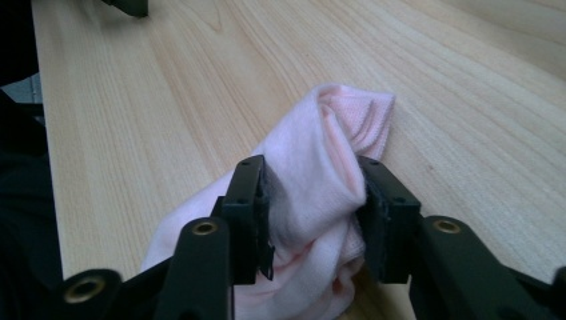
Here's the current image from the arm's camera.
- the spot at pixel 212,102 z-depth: 152 millimetres
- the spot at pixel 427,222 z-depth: 66 millimetres
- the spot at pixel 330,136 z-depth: 87 millimetres
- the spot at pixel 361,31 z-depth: 145 millimetres
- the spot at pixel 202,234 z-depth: 64 millimetres
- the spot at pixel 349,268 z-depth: 83 millimetres
